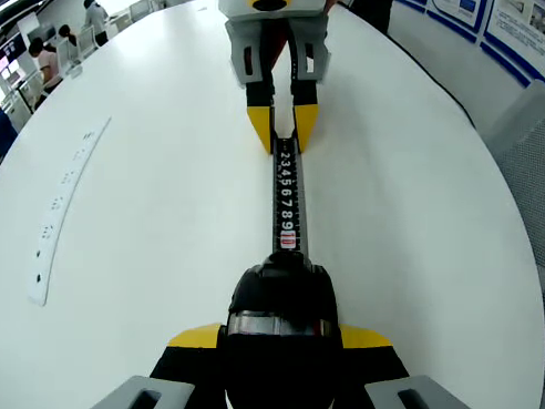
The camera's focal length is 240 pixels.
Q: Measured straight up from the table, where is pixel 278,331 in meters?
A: 0.086m
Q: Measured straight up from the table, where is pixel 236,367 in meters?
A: 0.083m
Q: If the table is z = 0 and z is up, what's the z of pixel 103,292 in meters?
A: 0.000m
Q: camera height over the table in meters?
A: 0.168m
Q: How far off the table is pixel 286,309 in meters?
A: 0.084m
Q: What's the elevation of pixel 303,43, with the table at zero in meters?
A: 0.098m
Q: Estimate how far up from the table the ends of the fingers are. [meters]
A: 0.039m
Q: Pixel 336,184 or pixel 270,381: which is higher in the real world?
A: Pixel 270,381
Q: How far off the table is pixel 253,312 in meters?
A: 0.084m
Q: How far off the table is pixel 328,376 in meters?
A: 0.082m
